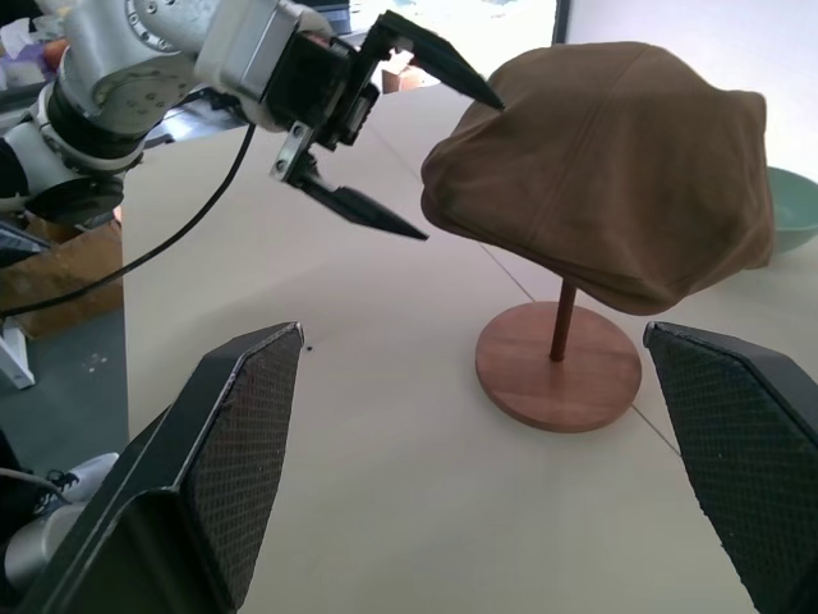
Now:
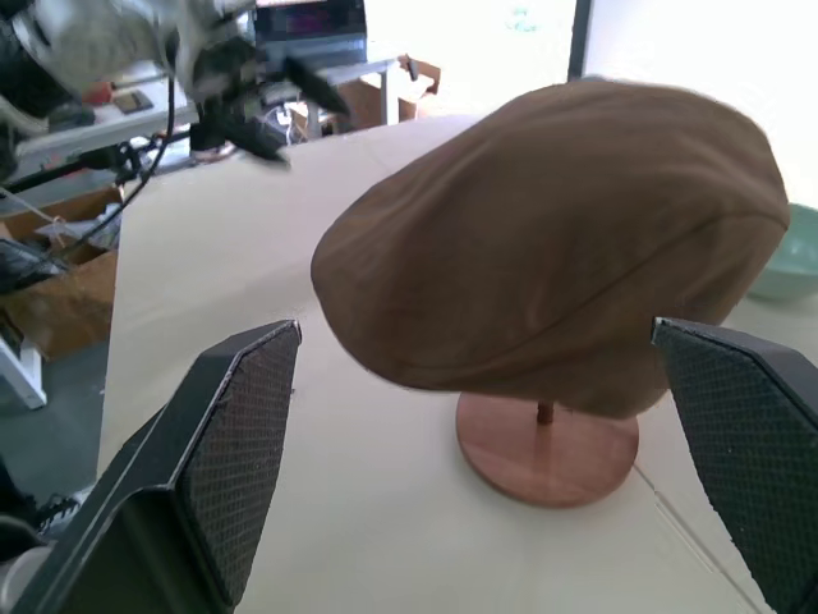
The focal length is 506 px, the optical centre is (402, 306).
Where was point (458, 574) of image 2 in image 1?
[484, 490]
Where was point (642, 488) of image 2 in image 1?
[645, 410]
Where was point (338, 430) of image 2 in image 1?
[361, 372]
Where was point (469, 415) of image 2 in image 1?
[484, 353]
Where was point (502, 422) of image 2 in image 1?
[515, 359]
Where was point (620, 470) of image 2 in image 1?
[625, 395]
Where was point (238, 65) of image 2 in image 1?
moved
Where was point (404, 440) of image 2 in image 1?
[424, 378]
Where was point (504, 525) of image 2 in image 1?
[523, 447]
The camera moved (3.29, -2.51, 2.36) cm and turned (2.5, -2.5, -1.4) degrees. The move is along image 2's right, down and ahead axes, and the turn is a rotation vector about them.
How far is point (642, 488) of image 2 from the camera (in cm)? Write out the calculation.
Same point in image 1: (645, 410)
Lens distortion: small
Corrected for the turn = (645, 410) rotated by (-2.5, 2.5, 1.4) degrees = (672, 442)
Disparity in y = 442 - 488 = -46 px
Pixels from centre = 442 - 306 = 136 px
Depth = (focal length * move down - pixels from centre * move ahead) / disparity = (506 * (-2.51) - 136 * 2.36) / (-46) = (-1270.06 - 320.96) / (-46) = -1591.02 / (-46) = 34.6 cm
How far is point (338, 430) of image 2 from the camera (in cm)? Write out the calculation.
Same point in image 1: (361, 372)
Lens distortion: small
Corrected for the turn = (361, 372) rotated by (-2.5, 2.5, 1.4) degrees = (381, 394)
Disparity in x = 381 - 338 = 43 px
Pixels from centre = 381 - 402 = -21 px
Depth = (focal length * move right - pixels from centre * move ahead) / disparity = (506 * 3.29 - (-21) * 2.36) / 43 = (1664.74 - (-49.56)) / 43 = 1714.3 / 43 = 39.9 cm
